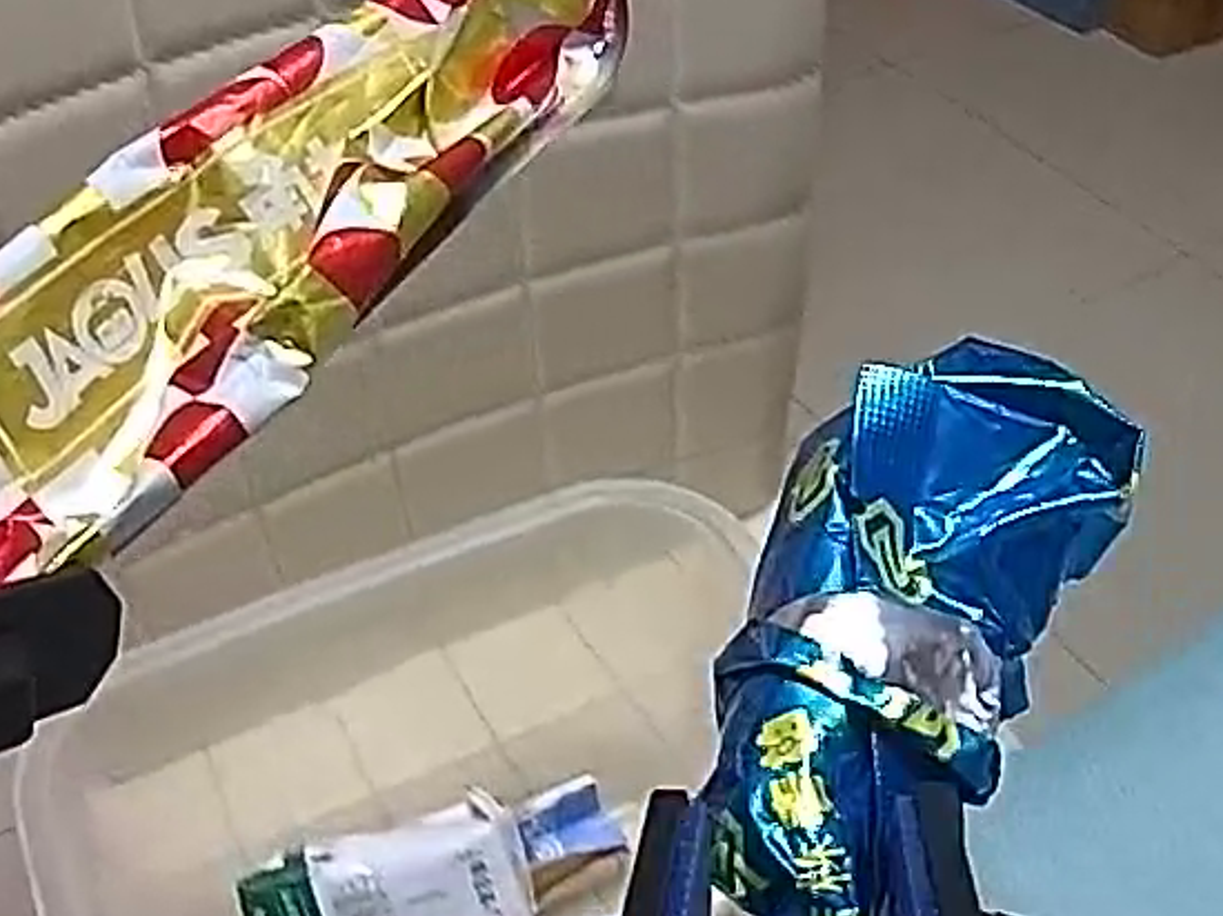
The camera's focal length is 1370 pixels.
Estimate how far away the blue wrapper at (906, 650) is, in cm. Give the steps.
Physical size ≈ 3.2 cm
Opposite edges: (757, 577), (1022, 708)
Apparent size = √((1022 − 757)² + (708 − 577)²) = 296 px
Depth = focal length × physical size ÷ apparent size = 1370 × 3.2 ÷ 296 = 14.8 cm
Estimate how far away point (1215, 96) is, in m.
2.033
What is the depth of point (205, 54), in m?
0.404
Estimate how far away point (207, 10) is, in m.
0.397
